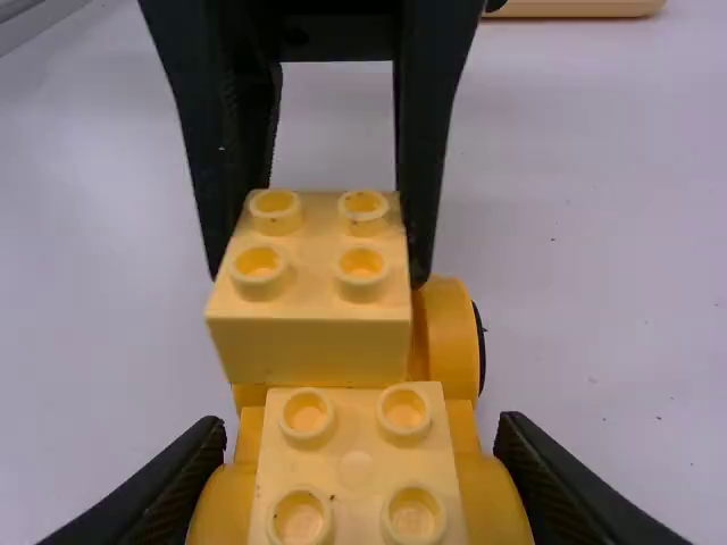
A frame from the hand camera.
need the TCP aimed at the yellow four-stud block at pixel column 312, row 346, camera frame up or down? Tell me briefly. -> Direction: up.
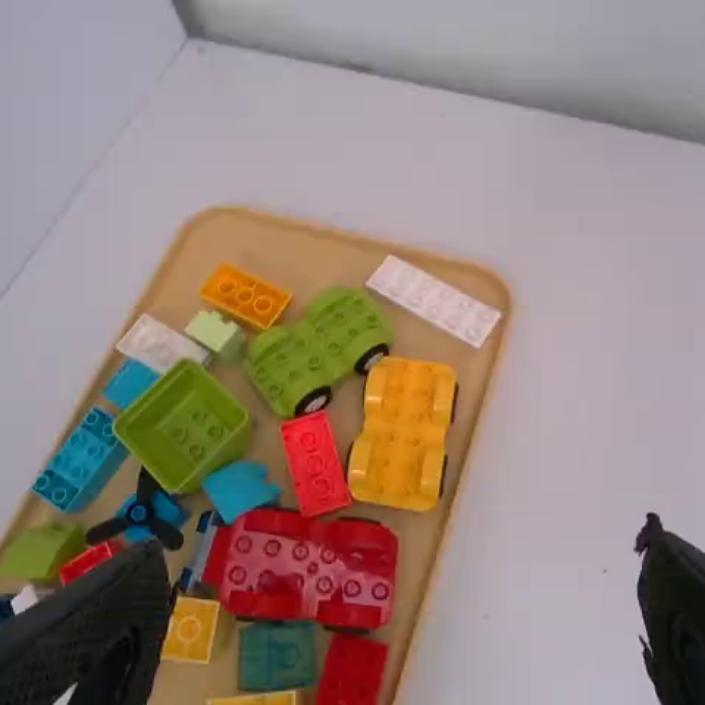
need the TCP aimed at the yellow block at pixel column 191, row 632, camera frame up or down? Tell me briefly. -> Direction: down.
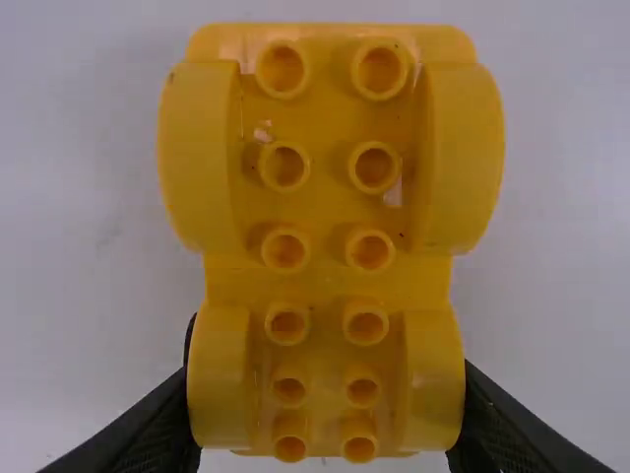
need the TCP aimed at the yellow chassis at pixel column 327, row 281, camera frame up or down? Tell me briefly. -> Direction: up.
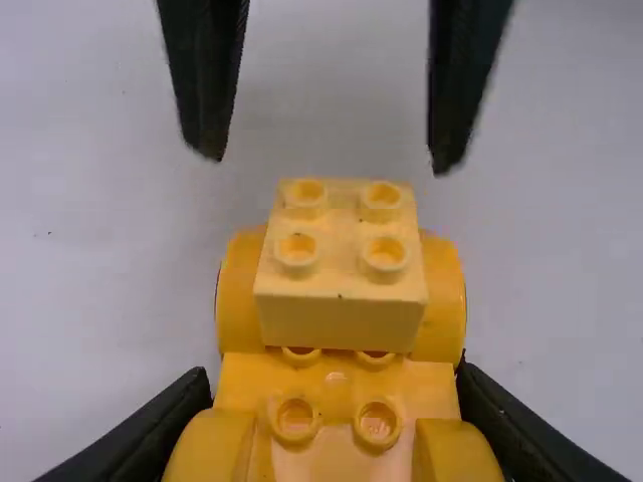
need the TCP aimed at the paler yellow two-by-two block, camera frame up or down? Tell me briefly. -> Direction: up.
